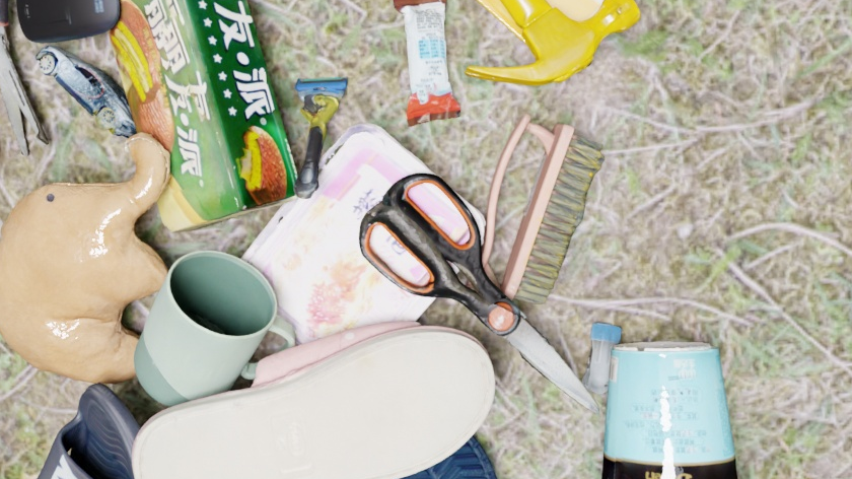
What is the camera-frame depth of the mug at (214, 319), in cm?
71.1
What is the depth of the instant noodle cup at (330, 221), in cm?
74.1
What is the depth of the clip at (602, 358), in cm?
74.6
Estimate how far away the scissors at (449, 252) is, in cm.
68.8
